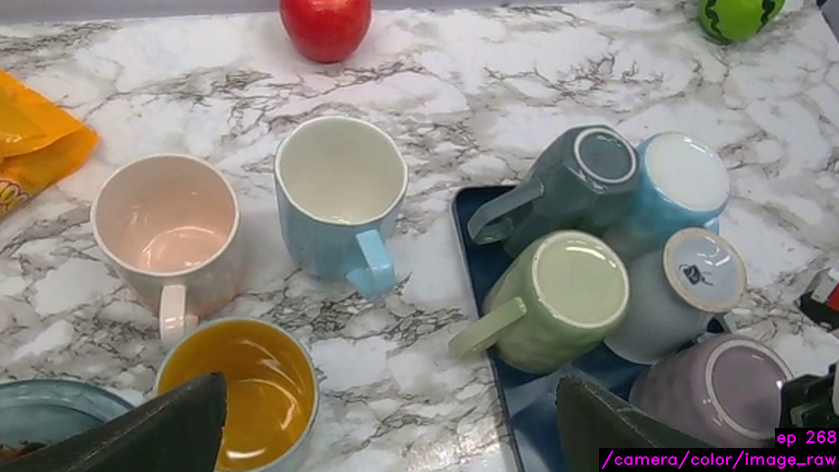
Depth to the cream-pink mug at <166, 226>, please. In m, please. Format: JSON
{"value_m": 0.437}
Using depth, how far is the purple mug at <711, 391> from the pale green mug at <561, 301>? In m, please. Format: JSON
{"value_m": 0.122}
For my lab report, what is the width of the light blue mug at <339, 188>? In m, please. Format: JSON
{"value_m": 0.073}
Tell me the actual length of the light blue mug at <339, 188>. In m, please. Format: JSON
{"value_m": 0.116}
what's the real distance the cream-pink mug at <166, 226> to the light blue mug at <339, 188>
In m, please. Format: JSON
{"value_m": 0.143}
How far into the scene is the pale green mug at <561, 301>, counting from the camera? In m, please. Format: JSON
{"value_m": 0.391}
